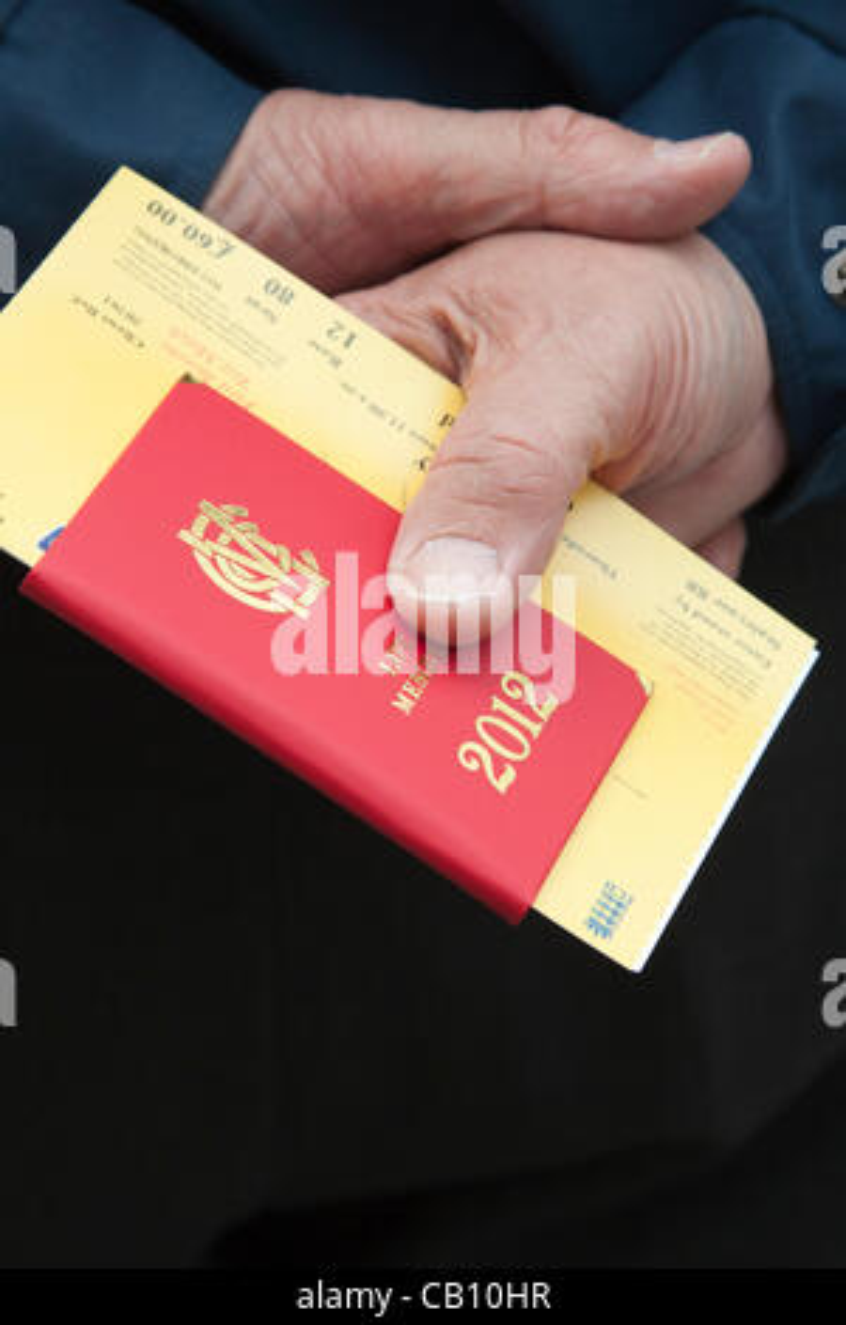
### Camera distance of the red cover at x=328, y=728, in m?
0.327 metres

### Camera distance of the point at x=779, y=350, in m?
0.388 metres

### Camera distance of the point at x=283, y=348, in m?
0.348 metres

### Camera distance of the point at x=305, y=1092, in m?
0.418 metres

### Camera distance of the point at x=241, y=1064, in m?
0.407 metres

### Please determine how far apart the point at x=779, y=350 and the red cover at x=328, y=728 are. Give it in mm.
133 millimetres

